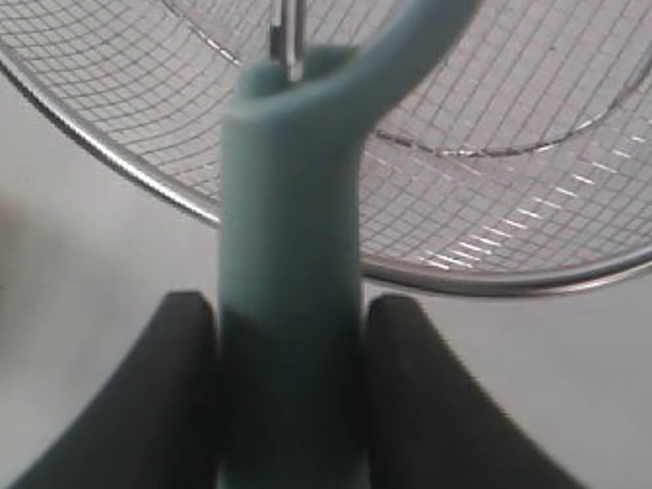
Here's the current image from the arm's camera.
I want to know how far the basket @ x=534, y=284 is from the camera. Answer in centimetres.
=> Close to 22.9 cm.
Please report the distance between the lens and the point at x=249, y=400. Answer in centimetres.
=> Its depth is about 11.4 cm.
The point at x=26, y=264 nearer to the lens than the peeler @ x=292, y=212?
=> No
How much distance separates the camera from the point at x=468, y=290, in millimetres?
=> It's 233 mm away.
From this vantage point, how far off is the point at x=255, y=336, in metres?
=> The depth is 0.113 m.
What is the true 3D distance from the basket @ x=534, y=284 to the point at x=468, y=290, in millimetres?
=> roughly 15 mm
